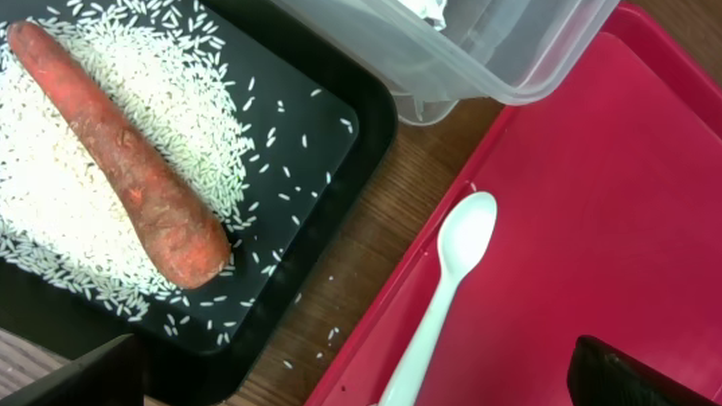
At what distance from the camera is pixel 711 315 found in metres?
0.326

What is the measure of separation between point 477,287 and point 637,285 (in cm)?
12.5

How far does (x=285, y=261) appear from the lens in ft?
0.819

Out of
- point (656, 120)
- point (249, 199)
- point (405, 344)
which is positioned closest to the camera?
point (249, 199)

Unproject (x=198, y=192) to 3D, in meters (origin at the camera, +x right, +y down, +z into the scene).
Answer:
(-0.088, -0.005, 0.234)

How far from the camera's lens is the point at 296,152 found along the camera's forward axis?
9.67 inches

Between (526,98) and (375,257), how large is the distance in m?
0.137

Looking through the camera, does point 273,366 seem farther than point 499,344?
No

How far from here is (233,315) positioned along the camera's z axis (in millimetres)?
247

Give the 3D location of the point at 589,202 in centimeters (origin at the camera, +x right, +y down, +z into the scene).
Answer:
(15.3, 0.0, 29.1)

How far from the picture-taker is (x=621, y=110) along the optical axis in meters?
0.289

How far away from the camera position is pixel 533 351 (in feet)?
0.964

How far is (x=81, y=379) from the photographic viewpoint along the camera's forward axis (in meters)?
0.074

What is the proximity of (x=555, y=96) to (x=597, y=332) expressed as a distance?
6.58 inches

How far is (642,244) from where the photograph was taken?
30.4 cm

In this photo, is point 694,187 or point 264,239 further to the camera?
point 694,187

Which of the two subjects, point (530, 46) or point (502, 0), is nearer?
point (530, 46)

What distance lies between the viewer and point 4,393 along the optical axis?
22.8 centimetres

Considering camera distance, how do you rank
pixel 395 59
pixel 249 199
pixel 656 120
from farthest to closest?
1. pixel 656 120
2. pixel 249 199
3. pixel 395 59

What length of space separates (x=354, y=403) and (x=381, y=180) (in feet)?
0.455

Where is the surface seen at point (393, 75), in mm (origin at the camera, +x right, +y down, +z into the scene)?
(17, -67, 230)

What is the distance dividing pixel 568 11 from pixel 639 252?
0.664 feet

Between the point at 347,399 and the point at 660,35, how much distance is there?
0.302m
